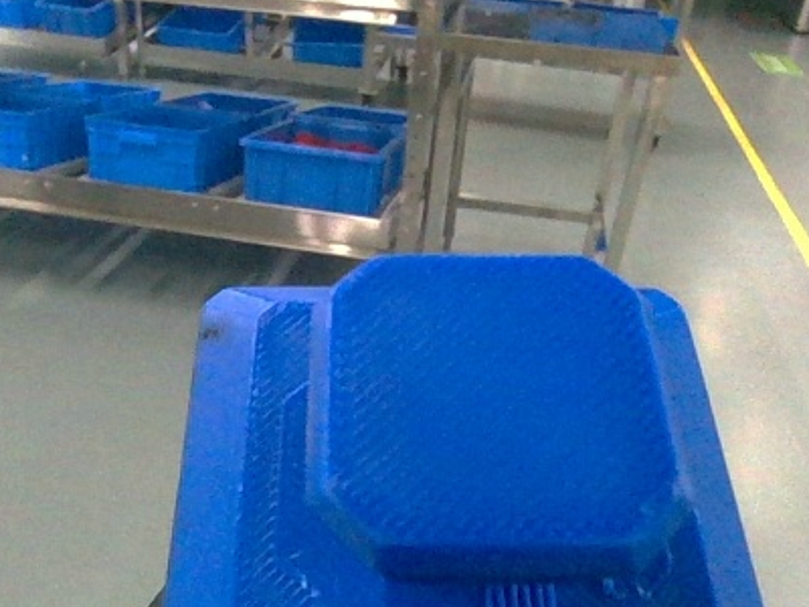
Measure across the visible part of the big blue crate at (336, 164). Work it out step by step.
True span ≈ 40.5 cm
Endpoints: (246, 152), (400, 174)
Span in the image = √((400 − 246)² + (174 − 152)²) = 156 px
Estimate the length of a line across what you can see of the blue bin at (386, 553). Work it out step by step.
True span ≈ 4.8 cm
Endpoints: (170, 553), (747, 553)
Span in the image = 747 − 170 = 577 px
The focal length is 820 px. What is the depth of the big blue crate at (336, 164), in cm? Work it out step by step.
Distance = focal length × true span / span in the image = 820 × 40.5 / 156 = 212.9 cm
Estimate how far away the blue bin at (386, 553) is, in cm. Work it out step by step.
Distance = focal length × true span / span in the image = 820 × 4.8 / 577 = 6.8 cm
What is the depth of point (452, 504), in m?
0.06
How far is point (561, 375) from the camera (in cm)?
6.5
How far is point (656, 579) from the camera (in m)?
0.06
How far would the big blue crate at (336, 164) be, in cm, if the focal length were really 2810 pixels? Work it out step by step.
Distance = focal length × true span / span in the image = 2810 × 40.5 / 156 = 729.5 cm
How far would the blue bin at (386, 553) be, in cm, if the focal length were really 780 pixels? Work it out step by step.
Distance = focal length × true span / span in the image = 780 × 4.8 / 577 = 6.5 cm
